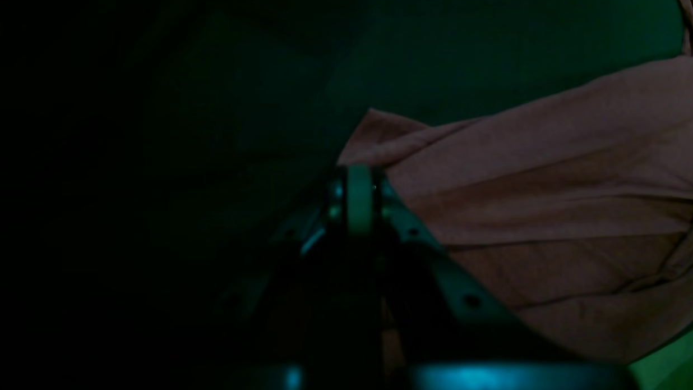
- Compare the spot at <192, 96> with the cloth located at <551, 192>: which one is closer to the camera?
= spot at <192, 96>
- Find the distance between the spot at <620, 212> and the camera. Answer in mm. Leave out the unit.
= 296
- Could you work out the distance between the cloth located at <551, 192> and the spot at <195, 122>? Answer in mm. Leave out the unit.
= 312
